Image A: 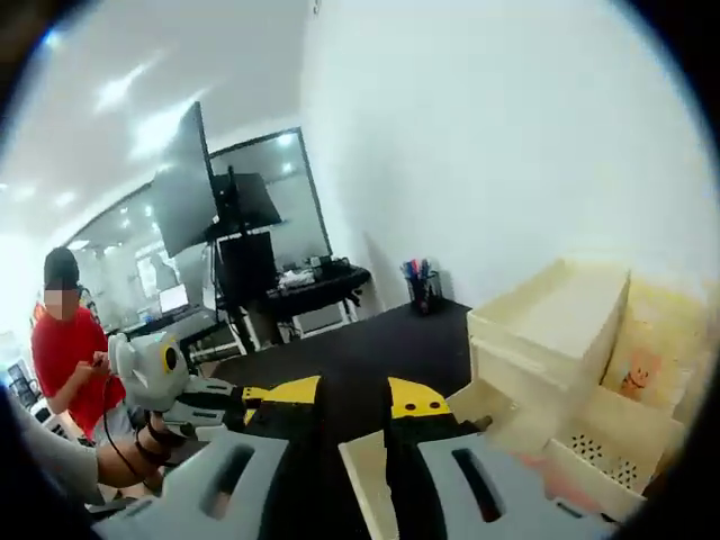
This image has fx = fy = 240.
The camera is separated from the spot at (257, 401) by 206 millimetres.
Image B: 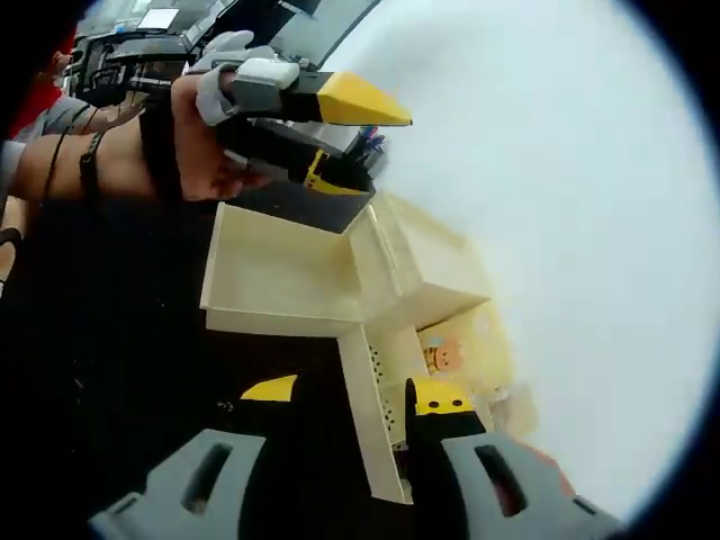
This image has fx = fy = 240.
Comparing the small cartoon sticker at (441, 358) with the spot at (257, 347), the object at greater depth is the small cartoon sticker at (441, 358).
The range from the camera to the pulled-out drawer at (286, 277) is 295 millimetres.
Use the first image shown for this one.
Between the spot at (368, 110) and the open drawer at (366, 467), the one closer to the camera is the open drawer at (366, 467).
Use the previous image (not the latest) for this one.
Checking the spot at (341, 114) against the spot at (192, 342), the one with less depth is the spot at (192, 342).
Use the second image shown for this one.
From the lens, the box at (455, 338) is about 283 millimetres away.
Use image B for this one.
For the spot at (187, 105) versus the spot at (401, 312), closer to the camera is the spot at (187, 105).
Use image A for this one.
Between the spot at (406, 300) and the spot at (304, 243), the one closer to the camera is the spot at (406, 300).
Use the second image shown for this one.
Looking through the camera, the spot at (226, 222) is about 240 millimetres away.
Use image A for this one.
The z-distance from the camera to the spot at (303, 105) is 1784 millimetres.
